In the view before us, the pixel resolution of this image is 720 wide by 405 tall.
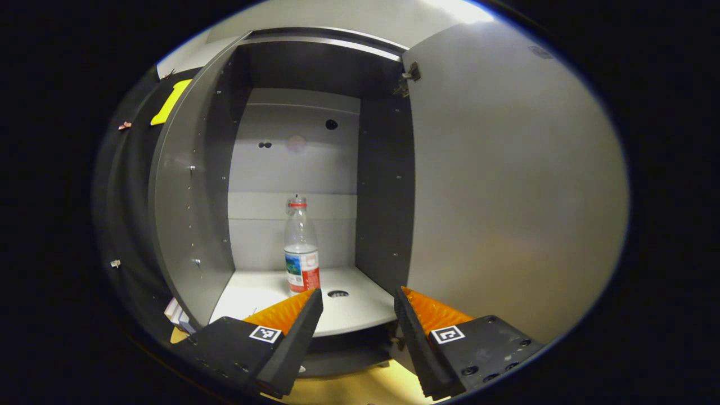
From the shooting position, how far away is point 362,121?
1.654 ft

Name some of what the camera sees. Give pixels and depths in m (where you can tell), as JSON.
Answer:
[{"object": "white shelf", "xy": [360, 309], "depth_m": 0.292}, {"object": "clear plastic bottle", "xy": [301, 247]}, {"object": "open cabinet", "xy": [388, 186], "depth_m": 0.363}]

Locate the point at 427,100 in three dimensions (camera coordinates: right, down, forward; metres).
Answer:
(0.108, -0.187, 0.223)

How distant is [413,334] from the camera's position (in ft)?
0.249

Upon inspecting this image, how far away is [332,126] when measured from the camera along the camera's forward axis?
1.644 feet

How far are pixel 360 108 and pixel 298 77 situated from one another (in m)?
0.241

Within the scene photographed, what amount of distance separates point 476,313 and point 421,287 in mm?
106

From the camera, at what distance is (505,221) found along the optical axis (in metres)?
0.130

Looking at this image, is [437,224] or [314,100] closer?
[437,224]

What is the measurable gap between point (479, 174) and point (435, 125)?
0.357ft

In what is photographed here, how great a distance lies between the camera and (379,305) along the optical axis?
307 mm

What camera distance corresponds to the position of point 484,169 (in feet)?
0.507

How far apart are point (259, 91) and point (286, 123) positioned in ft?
0.577

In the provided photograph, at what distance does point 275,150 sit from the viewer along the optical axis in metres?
0.431

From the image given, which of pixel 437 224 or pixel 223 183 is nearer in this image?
pixel 437 224

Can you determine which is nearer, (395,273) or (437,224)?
(437,224)

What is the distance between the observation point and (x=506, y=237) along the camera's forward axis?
0.419ft

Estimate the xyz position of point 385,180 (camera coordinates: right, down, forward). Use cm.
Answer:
(5.6, -6.0, 37.5)
